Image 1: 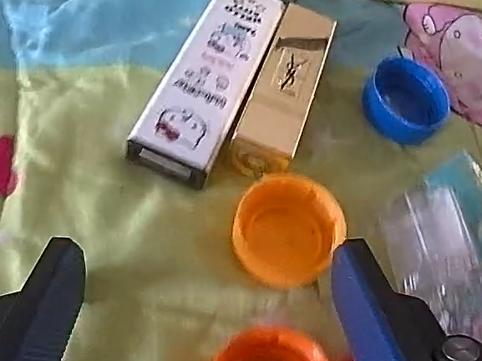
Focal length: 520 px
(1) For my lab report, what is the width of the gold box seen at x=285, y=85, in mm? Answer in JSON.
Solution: {"answer_mm": 18}
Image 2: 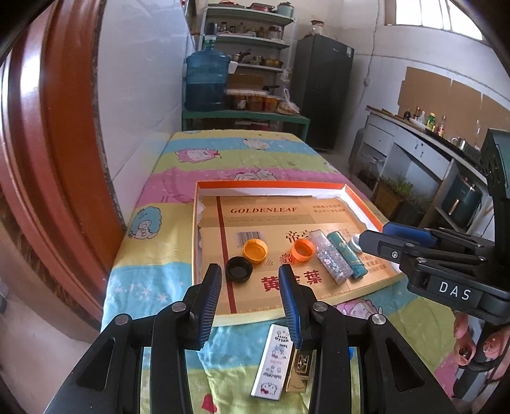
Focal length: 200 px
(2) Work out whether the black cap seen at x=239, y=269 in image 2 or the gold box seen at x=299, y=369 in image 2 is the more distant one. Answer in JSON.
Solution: {"answer": "black cap"}
